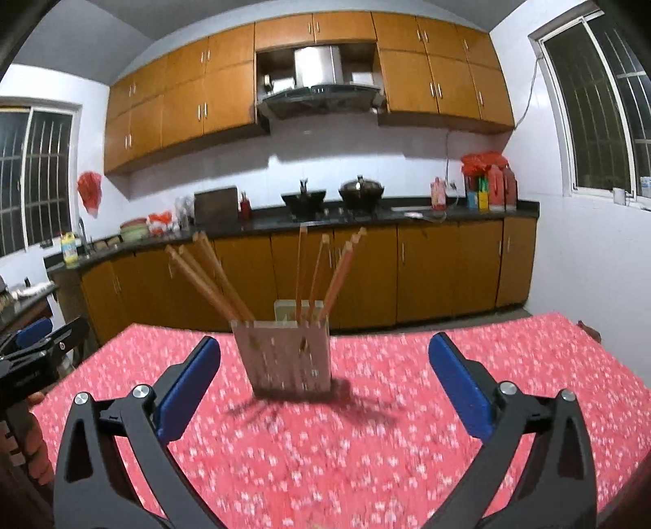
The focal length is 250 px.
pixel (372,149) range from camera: 1.83 metres.
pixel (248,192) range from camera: 1.94 metres.
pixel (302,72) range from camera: 1.40 metres.
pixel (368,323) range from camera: 1.61 metres.
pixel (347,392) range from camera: 0.36 metres.
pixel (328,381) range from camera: 0.33 metres.
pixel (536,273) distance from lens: 1.41 metres.
